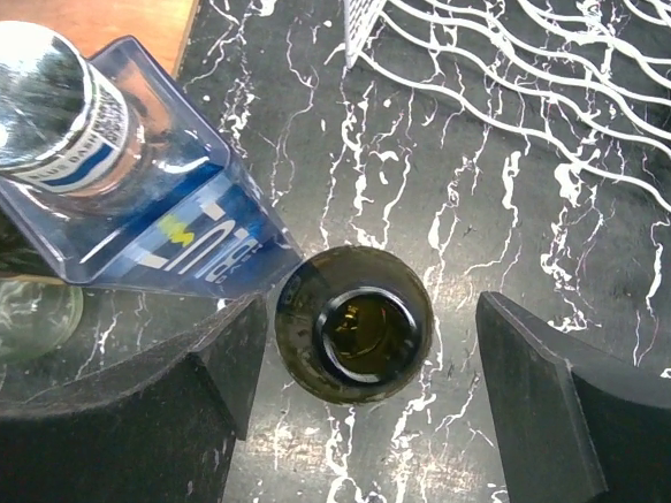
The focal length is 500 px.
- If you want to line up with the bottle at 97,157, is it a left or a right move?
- Left.
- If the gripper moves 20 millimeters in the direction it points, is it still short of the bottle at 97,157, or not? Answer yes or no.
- No.
